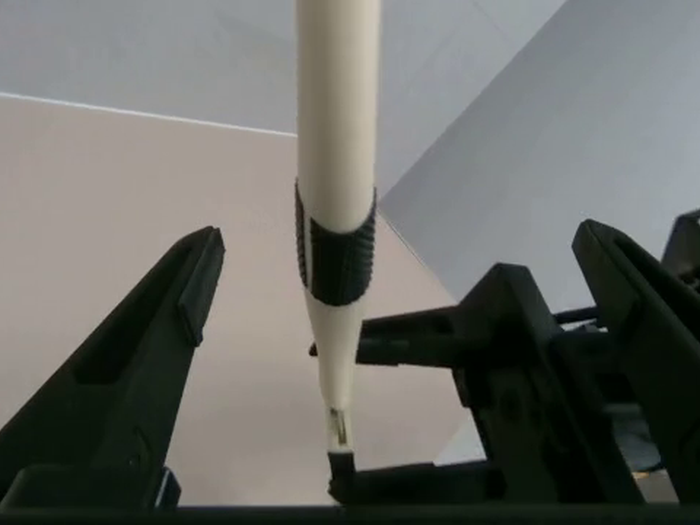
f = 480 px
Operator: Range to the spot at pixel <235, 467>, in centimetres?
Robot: 40.0 centimetres
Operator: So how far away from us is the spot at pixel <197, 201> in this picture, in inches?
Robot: 23.6 inches
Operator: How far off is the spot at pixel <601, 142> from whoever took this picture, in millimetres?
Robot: 990 millimetres
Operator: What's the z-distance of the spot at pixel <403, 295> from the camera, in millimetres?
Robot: 804 millimetres
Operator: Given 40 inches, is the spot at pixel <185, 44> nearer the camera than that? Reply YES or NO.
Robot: YES
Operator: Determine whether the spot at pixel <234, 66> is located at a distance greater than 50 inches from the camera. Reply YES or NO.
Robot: NO
